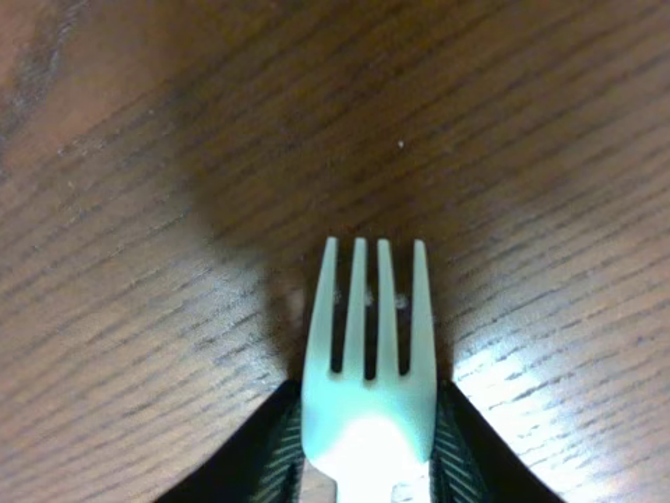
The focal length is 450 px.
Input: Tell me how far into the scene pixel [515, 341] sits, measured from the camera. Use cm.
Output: Depth: 8.7 centimetres.
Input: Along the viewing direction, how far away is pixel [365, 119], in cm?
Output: Roughly 7.2 centimetres.
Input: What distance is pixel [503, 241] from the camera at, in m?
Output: I'd estimate 0.078 metres.
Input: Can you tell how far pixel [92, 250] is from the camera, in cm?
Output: 8.8 centimetres.
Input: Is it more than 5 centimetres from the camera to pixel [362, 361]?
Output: yes
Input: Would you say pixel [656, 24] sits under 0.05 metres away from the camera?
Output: no
